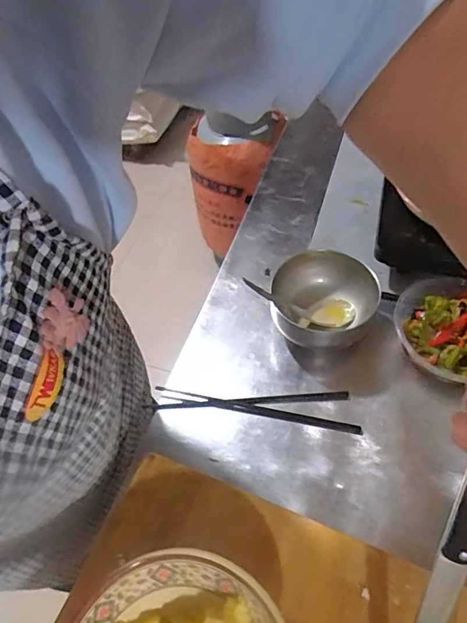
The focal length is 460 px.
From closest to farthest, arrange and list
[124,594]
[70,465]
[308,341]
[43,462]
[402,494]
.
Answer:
[43,462] → [124,594] → [70,465] → [402,494] → [308,341]

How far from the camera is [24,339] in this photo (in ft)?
0.739

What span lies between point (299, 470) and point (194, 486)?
0.111 meters

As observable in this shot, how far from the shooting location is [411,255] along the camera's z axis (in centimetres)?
57.8

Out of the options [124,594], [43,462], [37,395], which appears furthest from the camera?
[124,594]

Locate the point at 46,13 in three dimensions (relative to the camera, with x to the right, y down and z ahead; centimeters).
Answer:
(-7.6, -12.1, 18.7)

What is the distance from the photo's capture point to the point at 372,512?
0.456m

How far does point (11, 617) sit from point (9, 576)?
67.3 centimetres

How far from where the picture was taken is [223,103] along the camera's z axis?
28.8cm

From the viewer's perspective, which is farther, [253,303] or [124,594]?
[253,303]

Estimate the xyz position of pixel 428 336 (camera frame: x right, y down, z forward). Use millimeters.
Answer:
(225, 29, 531)

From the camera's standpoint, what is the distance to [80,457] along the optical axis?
0.418 metres

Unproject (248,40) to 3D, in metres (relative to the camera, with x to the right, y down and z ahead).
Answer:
(0.008, -0.138, 0.234)

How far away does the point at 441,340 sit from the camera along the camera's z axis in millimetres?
522

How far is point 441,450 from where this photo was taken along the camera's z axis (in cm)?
48.0

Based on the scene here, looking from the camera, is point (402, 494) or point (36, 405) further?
point (402, 494)

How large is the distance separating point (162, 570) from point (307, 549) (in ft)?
0.438

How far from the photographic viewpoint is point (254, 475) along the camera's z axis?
0.483 m

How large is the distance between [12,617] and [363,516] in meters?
0.998

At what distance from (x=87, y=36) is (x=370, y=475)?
44.8 centimetres

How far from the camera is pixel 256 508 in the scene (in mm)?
439

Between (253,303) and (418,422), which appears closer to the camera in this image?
(418,422)
